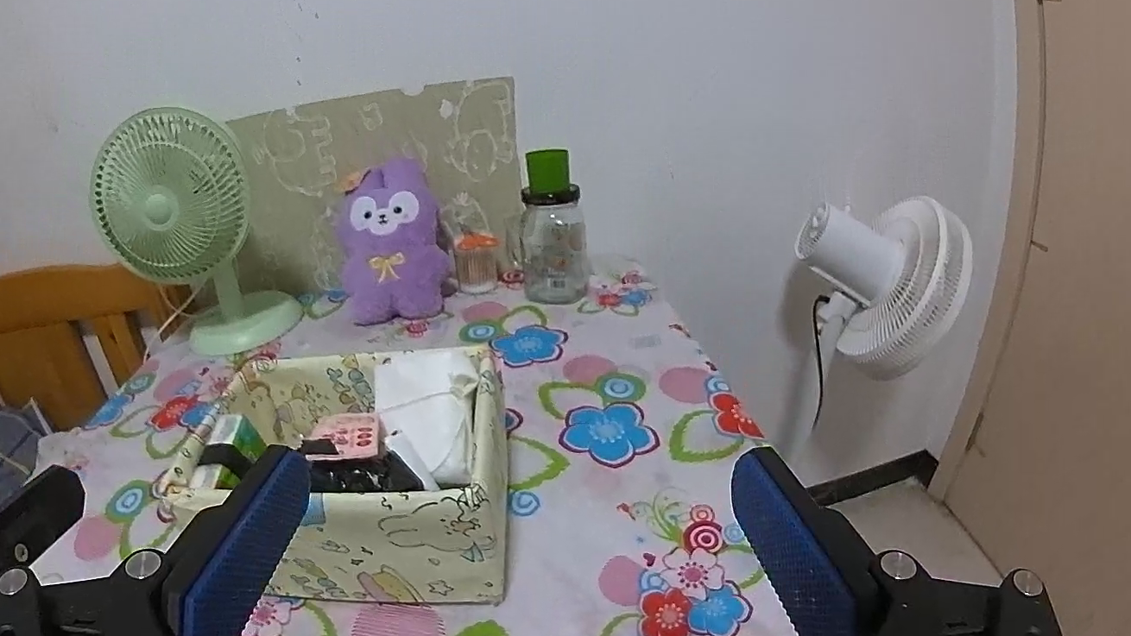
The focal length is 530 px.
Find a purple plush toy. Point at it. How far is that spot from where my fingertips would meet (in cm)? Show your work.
Where the fingertips would meet: pixel (523, 448), depth ≈ 12.9 cm
Purple plush toy: pixel (395, 269), depth ≈ 65.6 cm
Ahead = object depth - fingertip depth = 65.6 - 12.9 = 52.7 cm
Right of the fingertips ≈ -15.6 cm
Down from the fingertips ≈ -7.7 cm
Total distance = √(ahead² + right² + down²) = √(52.7² + (-15.6)² + (-7.7)²) = 55.5 cm
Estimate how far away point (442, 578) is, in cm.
27.0
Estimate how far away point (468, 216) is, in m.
0.780
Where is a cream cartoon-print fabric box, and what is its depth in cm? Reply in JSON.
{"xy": [429, 546], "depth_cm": 25.9}
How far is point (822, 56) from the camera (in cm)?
70.5
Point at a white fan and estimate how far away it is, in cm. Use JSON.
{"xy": [900, 273], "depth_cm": 63.1}
